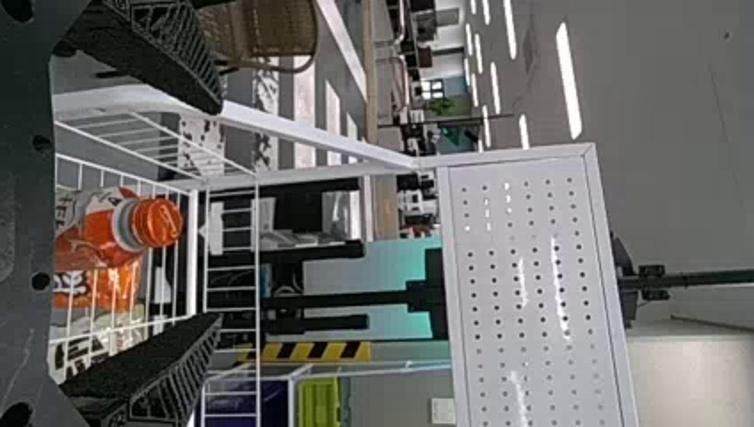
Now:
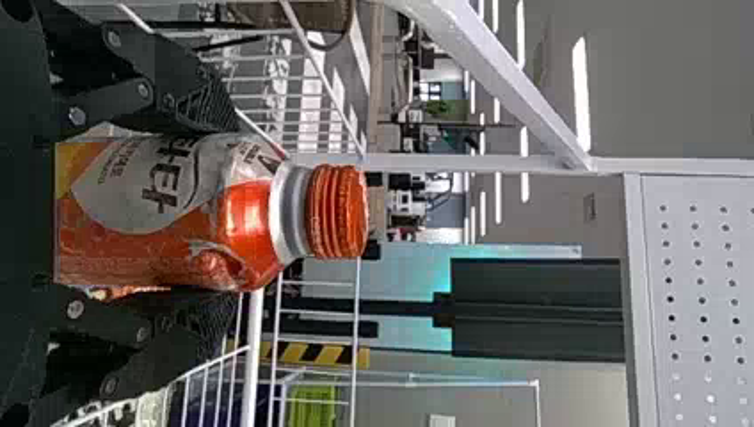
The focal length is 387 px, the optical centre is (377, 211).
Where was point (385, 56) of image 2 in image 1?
[378, 61]
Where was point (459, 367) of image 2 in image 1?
hidden
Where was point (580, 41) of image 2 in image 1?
[562, 26]
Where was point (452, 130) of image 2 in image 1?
[451, 126]
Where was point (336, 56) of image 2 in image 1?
[327, 69]
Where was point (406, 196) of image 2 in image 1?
[416, 196]
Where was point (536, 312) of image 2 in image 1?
hidden
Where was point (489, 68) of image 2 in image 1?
[252, 126]
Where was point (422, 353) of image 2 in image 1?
[420, 341]
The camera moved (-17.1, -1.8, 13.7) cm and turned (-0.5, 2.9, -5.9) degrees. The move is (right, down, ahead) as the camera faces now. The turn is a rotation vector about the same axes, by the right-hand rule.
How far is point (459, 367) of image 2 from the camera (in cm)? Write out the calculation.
In image 1: hidden, so can't triangulate
Estimated depth ≈ 187.9 cm
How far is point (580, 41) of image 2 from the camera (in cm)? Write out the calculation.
In image 1: (562, 26)
Lens distortion: small
Corrected for the turn = (562, 26) rotated by (0.5, -2.9, 5.9) degrees = (557, 45)
Disparity in x = 557 - 580 = -23 px
Pixels from centre = 557 - 377 = 180 px
Depth = (focal length * move right - pixels from centre * move ahead) / disparity = (387 * (-17.1) - 180 * 13.7) / (-23) = (-6617.7 - 2466) / (-23) = -9083.7 / (-23) = 394.9 cm
